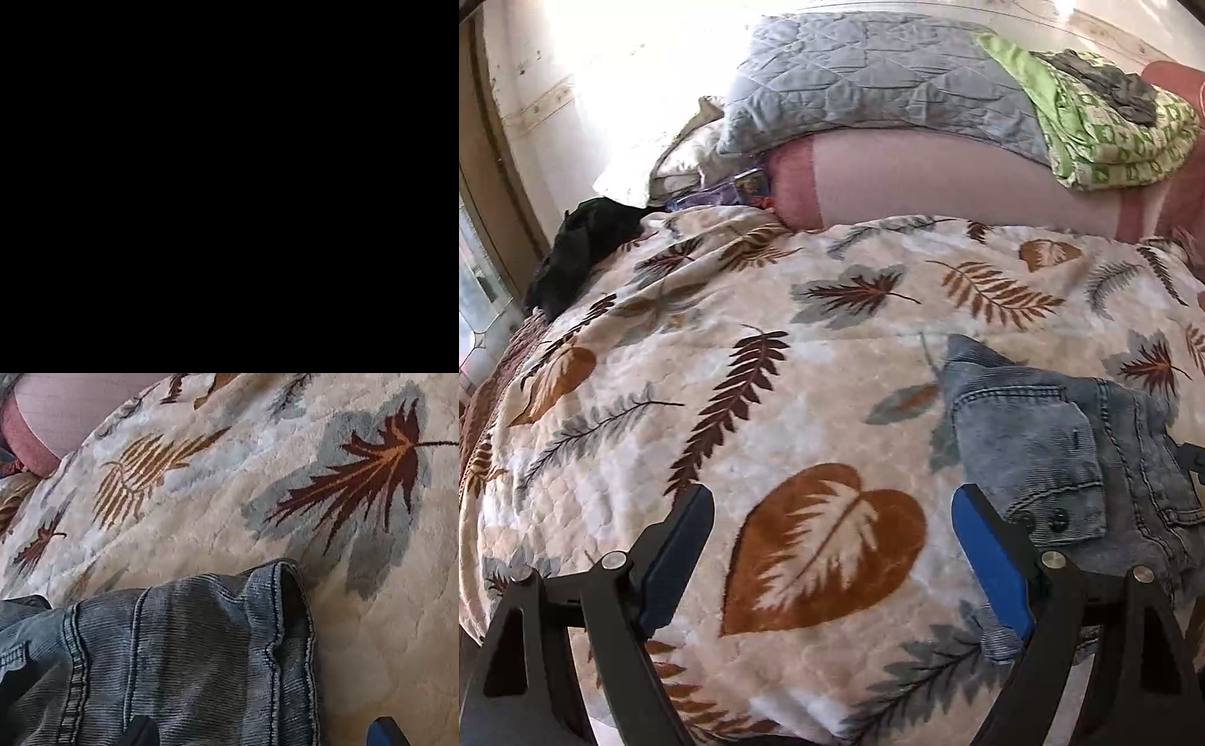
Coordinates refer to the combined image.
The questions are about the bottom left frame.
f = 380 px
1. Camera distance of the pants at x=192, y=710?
142 mm
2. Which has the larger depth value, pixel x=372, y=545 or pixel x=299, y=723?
Pixel x=372, y=545
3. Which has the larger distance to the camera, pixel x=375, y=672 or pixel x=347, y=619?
Pixel x=347, y=619
